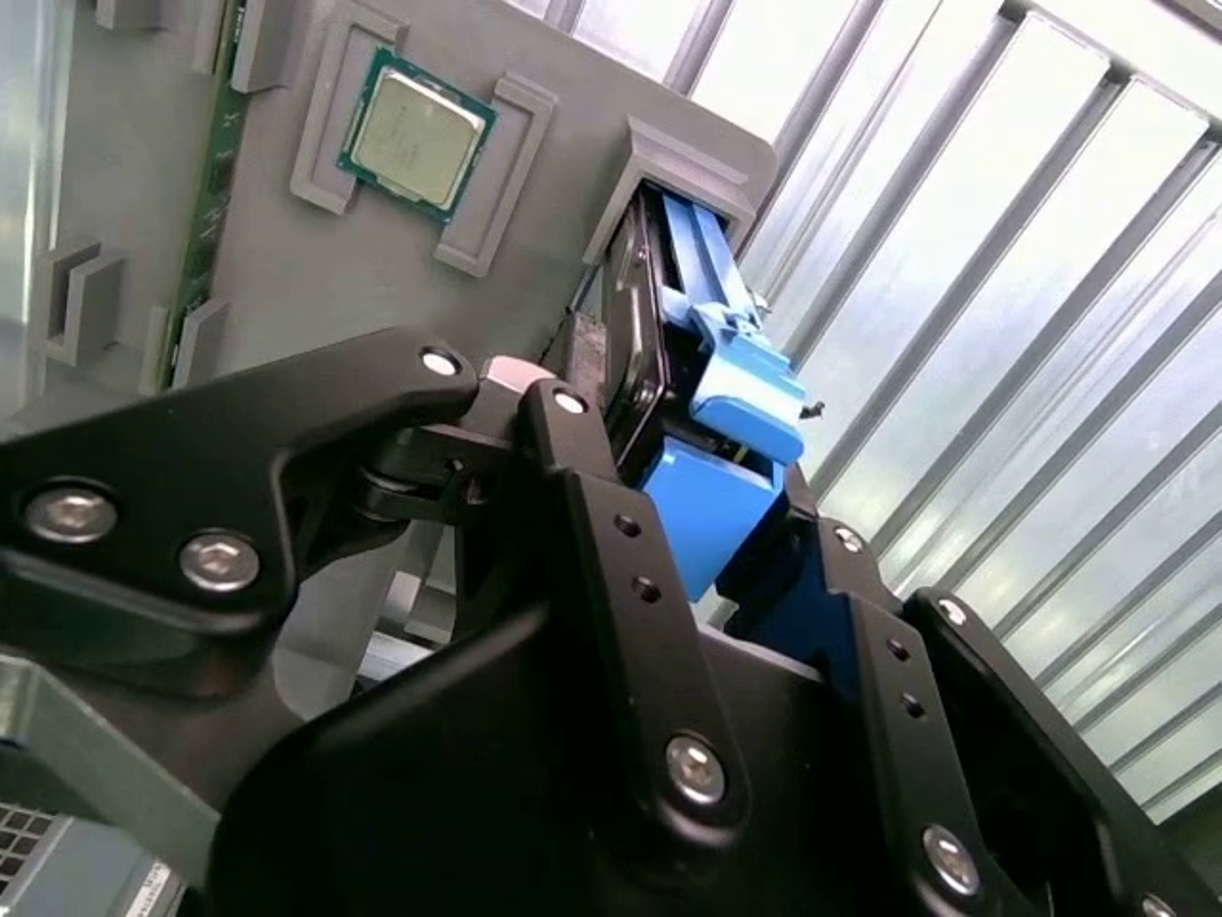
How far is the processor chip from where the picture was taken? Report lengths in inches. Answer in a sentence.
The processor chip sits about 8.7 inches away.
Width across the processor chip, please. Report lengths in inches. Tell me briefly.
Looks like 1.4 inches.
